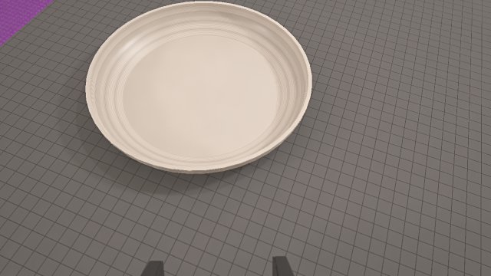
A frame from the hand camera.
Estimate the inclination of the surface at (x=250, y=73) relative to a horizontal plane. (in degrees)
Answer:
0
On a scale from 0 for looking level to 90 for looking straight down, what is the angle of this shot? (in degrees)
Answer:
58
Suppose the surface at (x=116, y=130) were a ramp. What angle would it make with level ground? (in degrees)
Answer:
40
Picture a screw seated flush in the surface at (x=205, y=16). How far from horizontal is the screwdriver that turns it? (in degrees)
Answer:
40
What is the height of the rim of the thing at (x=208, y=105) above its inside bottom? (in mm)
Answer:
19
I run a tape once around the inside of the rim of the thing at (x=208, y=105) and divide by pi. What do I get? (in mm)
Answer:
148
